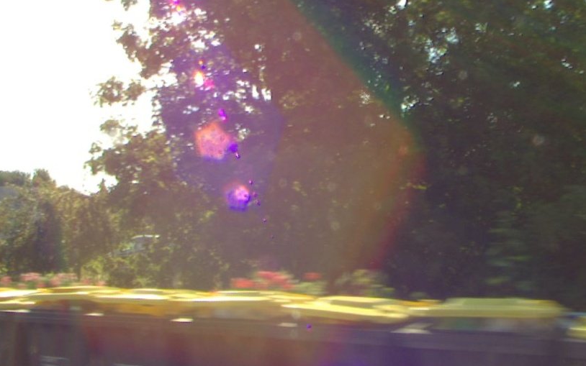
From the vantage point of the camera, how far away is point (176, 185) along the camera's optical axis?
1220 cm

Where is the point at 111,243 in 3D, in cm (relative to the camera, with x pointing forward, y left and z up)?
(1543, 401, -128)

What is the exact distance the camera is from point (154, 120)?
12.1 m

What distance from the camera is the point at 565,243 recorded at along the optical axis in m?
9.91

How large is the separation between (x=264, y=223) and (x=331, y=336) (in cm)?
913

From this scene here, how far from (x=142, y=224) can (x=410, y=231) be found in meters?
5.69

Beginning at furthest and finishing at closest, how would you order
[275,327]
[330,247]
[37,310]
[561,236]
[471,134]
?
1. [471,134]
2. [330,247]
3. [561,236]
4. [37,310]
5. [275,327]

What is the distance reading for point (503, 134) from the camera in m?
14.8

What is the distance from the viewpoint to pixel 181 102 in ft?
44.1

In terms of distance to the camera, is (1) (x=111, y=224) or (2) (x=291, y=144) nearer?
(2) (x=291, y=144)

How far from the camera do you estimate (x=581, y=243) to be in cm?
995

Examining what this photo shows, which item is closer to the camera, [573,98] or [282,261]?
[282,261]

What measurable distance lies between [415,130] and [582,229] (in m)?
5.05

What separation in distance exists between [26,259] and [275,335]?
13804 mm

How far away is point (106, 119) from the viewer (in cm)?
1512

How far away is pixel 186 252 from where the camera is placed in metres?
14.9

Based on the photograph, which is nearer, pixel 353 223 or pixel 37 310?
pixel 37 310

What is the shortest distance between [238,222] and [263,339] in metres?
9.39

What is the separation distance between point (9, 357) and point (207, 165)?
8.06 metres

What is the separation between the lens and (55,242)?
1423cm

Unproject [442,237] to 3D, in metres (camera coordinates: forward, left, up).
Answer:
(13.38, -2.81, -1.00)

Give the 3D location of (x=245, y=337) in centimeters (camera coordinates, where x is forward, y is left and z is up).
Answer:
(314, 21, -67)

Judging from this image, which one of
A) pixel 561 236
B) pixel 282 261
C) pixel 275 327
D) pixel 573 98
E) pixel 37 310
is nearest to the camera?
pixel 275 327
